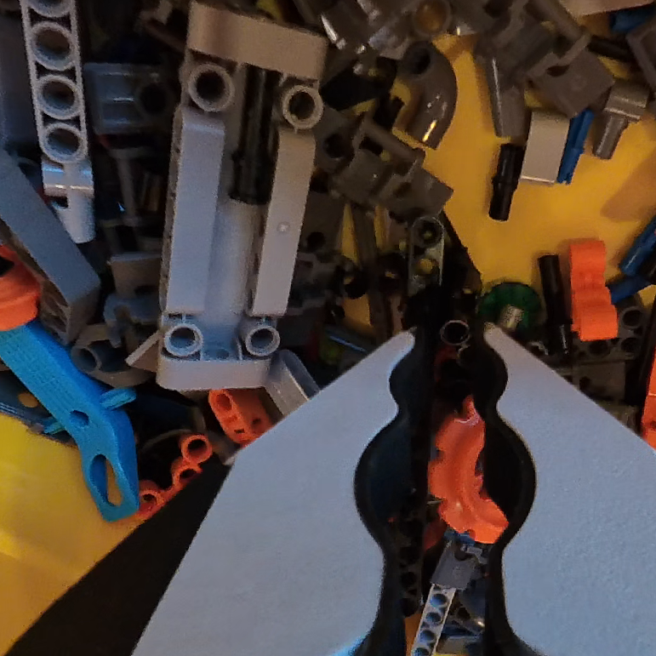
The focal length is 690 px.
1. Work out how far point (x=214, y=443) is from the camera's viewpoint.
about 17.2 cm
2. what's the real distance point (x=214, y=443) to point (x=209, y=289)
about 4.4 cm
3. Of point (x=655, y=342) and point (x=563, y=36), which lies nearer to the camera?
point (x=563, y=36)
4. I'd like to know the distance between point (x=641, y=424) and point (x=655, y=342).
about 2.5 cm
